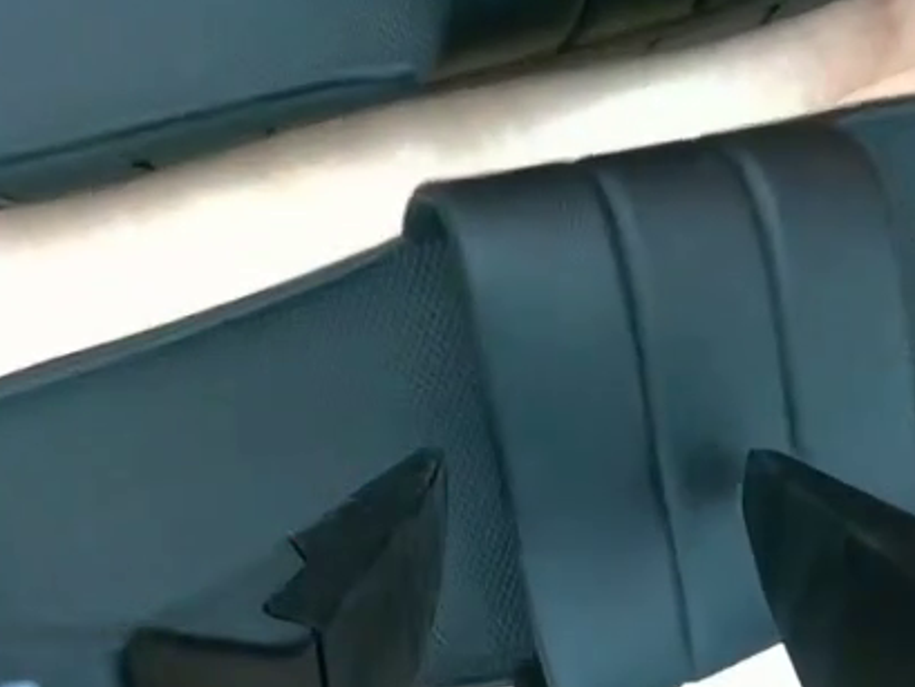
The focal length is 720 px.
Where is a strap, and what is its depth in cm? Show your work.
Position in the image: (683, 274)
Edges: (631, 152), (753, 652)
Size in pixels = √((753 - 631)² + (652 - 152)²) = 515 px
Actual size ≈ 8.8 cm
Distance from the camera = focal length · actual size / size in pixels = 720 · 8.8 / 515 = 12.3 cm
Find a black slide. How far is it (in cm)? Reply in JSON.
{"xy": [813, 289], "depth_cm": 12.0}
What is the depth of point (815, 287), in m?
0.120
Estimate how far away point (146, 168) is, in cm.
14.9
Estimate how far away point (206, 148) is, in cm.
14.7
